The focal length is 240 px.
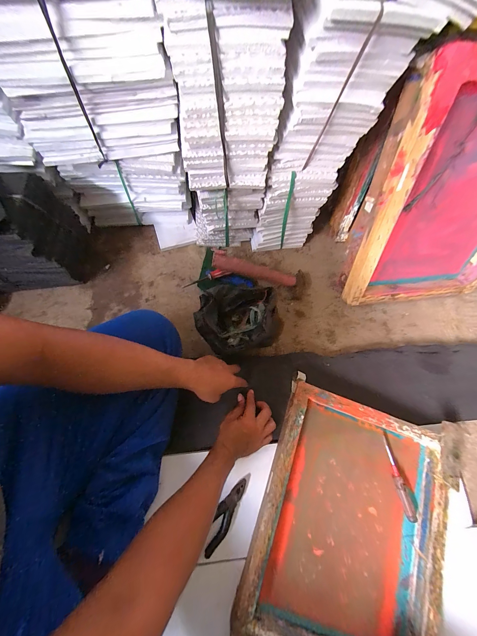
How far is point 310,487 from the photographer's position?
513 mm

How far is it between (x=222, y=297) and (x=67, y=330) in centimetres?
29.2

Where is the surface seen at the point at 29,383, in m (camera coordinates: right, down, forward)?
(-0.282, 0.088, 0.320)

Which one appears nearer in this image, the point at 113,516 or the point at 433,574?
the point at 113,516

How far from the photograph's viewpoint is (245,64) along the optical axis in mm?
327

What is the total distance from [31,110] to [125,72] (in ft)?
0.585

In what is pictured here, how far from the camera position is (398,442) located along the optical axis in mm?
552

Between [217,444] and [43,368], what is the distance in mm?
333

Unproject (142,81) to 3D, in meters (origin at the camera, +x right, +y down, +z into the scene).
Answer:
(-0.163, -0.402, 0.405)

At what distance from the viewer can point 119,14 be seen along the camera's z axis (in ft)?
1.104

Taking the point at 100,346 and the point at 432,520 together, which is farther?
the point at 432,520

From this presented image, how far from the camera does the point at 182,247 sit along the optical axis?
0.690 m

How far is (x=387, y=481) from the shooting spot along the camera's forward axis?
519 millimetres

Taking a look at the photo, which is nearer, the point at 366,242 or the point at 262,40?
the point at 262,40

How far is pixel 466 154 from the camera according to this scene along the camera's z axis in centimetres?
45.2

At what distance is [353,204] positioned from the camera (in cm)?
61.6

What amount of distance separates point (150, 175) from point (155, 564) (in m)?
0.698

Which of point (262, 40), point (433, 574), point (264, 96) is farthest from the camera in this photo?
point (433, 574)

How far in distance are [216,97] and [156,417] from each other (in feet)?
1.833

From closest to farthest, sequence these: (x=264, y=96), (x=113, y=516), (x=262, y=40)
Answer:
(x=262, y=40), (x=264, y=96), (x=113, y=516)

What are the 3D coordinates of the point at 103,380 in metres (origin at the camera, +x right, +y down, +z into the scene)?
(-0.212, 0.099, 0.376)

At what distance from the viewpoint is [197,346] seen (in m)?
0.597

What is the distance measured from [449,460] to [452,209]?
1.781 ft
